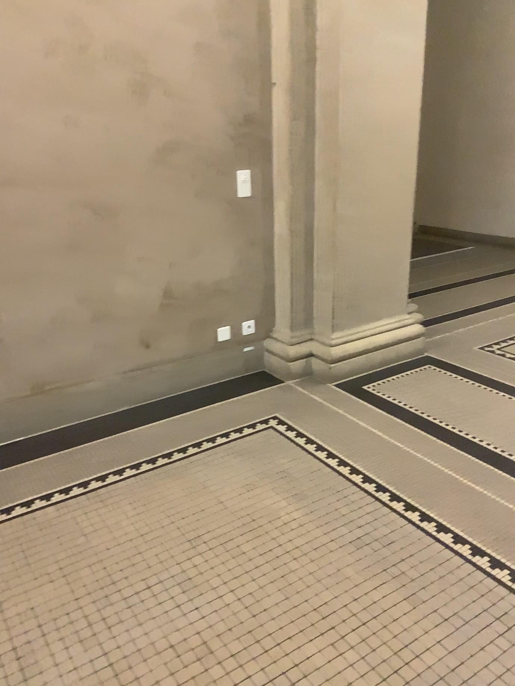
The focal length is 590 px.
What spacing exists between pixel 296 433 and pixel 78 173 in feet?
5.44

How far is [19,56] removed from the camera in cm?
256

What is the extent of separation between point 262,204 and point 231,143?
0.41 m

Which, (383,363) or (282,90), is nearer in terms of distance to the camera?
(282,90)

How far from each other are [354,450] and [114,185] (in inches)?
69.3

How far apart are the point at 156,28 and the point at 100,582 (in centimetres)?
247

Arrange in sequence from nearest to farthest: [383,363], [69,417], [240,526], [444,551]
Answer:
[444,551] < [240,526] < [69,417] < [383,363]

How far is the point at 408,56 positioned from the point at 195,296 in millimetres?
1803

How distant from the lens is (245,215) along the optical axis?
11.3 ft

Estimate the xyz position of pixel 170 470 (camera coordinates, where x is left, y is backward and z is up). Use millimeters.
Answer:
(395, -2702, -578)

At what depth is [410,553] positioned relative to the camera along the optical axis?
2133mm

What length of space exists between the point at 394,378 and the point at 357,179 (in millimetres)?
1189

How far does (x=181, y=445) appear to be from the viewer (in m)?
2.91

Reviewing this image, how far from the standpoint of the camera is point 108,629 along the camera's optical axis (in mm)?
1857

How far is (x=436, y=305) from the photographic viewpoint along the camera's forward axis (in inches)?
192

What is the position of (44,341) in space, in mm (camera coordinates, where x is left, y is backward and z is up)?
(1071, -2985, 7)

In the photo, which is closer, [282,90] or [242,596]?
[242,596]

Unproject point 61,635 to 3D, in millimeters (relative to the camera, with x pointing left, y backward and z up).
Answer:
(604, -1838, -901)

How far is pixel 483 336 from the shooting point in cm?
422

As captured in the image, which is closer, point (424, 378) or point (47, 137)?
point (47, 137)

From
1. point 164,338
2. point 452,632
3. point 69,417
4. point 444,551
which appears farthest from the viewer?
point 164,338

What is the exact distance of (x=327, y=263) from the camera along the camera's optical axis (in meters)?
3.42

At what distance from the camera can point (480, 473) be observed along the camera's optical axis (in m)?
2.61
